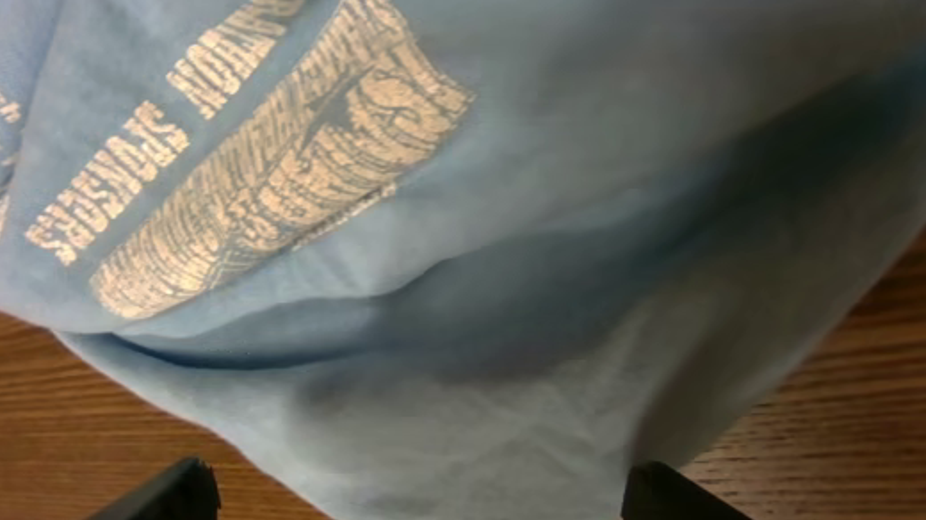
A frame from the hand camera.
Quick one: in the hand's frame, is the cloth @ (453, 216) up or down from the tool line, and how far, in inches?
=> up: 1.5 inches
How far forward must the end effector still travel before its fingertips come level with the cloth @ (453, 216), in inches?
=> 1.1 inches
